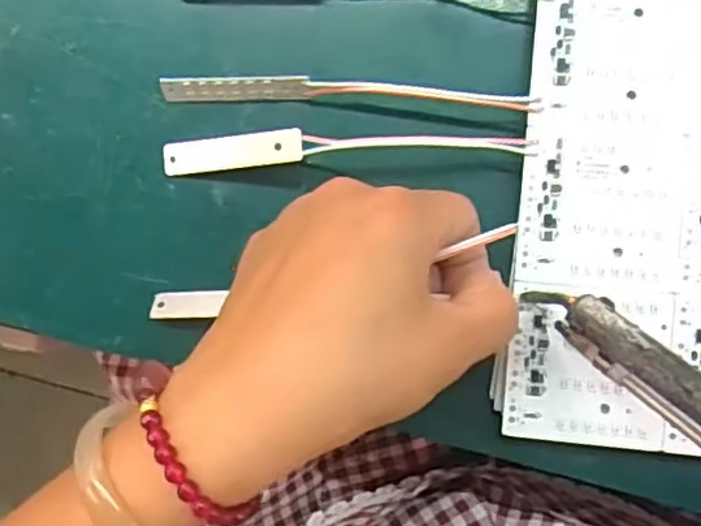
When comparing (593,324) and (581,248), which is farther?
(581,248)

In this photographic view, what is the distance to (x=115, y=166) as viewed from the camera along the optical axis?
30.0cm

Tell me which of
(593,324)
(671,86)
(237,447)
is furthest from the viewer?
(671,86)

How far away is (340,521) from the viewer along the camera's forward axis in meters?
0.361

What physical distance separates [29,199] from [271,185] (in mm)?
101

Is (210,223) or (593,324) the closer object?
(593,324)

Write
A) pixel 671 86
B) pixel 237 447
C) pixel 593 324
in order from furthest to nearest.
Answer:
pixel 671 86, pixel 593 324, pixel 237 447

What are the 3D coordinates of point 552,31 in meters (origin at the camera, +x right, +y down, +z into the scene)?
(0.074, -0.085, 0.277)

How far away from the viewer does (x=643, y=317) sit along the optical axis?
275mm

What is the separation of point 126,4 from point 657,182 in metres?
0.218

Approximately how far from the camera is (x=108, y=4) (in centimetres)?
30.0

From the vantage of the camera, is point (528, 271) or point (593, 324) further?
point (528, 271)

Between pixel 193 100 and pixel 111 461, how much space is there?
14.8cm

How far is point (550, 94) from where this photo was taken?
0.908 feet

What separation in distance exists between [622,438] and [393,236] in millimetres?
124

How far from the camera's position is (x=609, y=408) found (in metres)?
0.275

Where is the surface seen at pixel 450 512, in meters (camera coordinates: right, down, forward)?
(0.046, 0.114, 0.343)

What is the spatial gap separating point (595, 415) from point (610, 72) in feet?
0.413

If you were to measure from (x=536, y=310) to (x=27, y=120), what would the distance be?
216 mm

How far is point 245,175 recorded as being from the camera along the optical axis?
29.5 centimetres

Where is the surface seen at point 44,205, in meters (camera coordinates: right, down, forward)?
(-0.126, -0.024, 0.300)

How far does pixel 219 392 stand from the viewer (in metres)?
0.212

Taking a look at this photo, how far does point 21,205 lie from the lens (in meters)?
0.300
